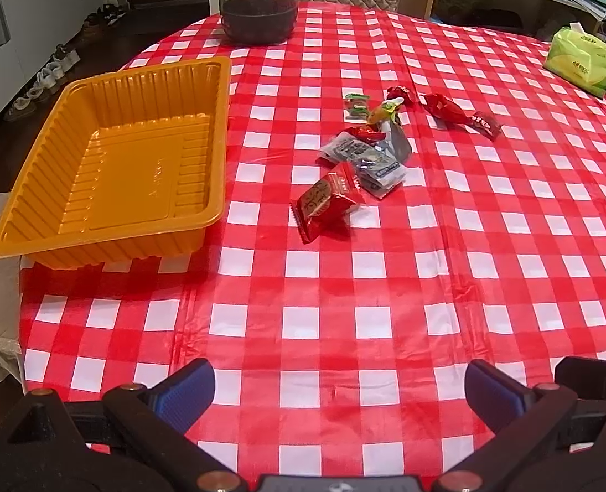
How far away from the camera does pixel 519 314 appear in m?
0.322

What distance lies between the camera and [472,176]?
1.405 feet

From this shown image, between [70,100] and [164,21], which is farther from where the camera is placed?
[164,21]

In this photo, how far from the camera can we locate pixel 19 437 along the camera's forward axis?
0.066 meters

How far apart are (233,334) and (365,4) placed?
1.246m

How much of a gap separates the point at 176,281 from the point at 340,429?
0.179m

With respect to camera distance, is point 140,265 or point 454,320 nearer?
point 454,320

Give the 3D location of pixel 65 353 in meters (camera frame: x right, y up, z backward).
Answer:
(-0.200, -0.086, -0.294)

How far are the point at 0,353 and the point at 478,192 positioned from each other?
0.882 meters

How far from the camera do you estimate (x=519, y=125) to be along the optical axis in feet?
1.653

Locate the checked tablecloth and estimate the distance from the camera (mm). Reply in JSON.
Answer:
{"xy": [462, 257], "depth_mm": 355}

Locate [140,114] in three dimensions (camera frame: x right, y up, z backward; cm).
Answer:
(-20.7, 16.6, -47.6)

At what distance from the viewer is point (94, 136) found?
468 millimetres

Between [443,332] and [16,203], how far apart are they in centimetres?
39.4

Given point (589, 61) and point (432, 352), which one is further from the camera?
point (589, 61)

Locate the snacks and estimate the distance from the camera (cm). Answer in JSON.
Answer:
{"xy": [362, 157], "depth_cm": 40.9}

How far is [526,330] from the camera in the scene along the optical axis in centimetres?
31.2

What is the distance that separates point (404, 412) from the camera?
0.887 ft

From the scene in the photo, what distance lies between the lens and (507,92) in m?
0.563
